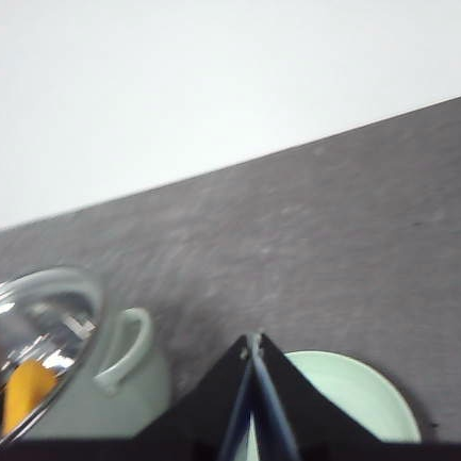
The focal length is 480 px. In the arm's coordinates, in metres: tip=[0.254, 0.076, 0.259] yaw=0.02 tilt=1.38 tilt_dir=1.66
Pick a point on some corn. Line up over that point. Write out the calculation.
Corn: at (26, 391)
Spot straight below the gripper: below the picture
Offset right in the picture ≈ -0.281 m
Offset up in the picture ≈ 0.206 m
Picture right, in the arm's axes = (cos(yaw), sin(yaw)) = (cos(0.02), sin(0.02)) = (1.000, 0.020)
Picture up, in the arm's axes = (-sin(yaw), cos(yaw)) = (-0.020, 1.000)
Move = offset right × picture right + offset up × picture up = -0.281 × (1.000, 0.020) + 0.206 × (-0.020, 1.000) = (-0.285, 0.200) m
Goal = tip + move = (0.254, 0.076) + (-0.285, 0.200) = (-0.031, 0.276) m
Length of the move = √((-0.285)² + 0.200²) = 0.348 m
Lined up before the move (within 0.02 m)? 0.348 ≥ 0.02, so no
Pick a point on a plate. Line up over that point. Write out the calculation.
Plate: at (352, 400)
Spot straight below the gripper: below the picture
Offset right in the picture ≈ 0.003 m
Offset up in the picture ≈ 0.165 m
Picture right, in the arm's axes = (cos(yaw), sin(yaw)) = (cos(0.02), sin(0.02)) = (1.000, 0.020)
Picture up, in the arm's axes = (-sin(yaw), cos(yaw)) = (-0.020, 1.000)
Move = offset right × picture right + offset up × picture up = 0.003 × (1.000, 0.020) + 0.165 × (-0.020, 1.000) = (0.000, 0.165) m
Goal = tip + move = (0.254, 0.076) + (0.000, 0.165) = (0.254, 0.241) m
Length of the move = √(0.000² + 0.165²) = 0.165 m
Lined up before the move (within 0.02 m)? 0.165 ≥ 0.02, so no
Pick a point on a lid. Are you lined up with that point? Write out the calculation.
Lid: at (4, 342)
Spot straight below the gripper: below the picture
Offset right in the picture ≈ -0.318 m
Offset up in the picture ≈ 0.262 m
Picture right, in the arm's axes = (cos(yaw), sin(yaw)) = (cos(0.02), sin(0.02)) = (1.000, 0.020)
Picture up, in the arm's axes = (-sin(yaw), cos(yaw)) = (-0.020, 1.000)
Move = offset right × picture right + offset up × picture up = -0.318 × (1.000, 0.020) + 0.262 × (-0.020, 1.000) = (-0.323, 0.256) m
Goal = tip + move = (0.254, 0.076) + (-0.323, 0.256) = (-0.069, 0.332) m
Length of the move = √((-0.323)² + 0.256²) = 0.412 m
Lined up (within 0.02 m)? 0.412 ≥ 0.02, so no
